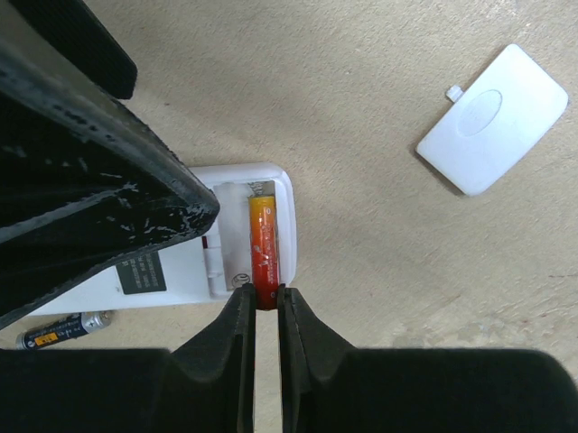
Compared with the jaws, the dark battery at [79, 324] is off to the left.
Compared with the fingertips, the red-orange battery at [265, 262] sits off to the side by 0.1 cm left.
The red-orange battery at [265, 262] is at a depth of 13.8 cm.
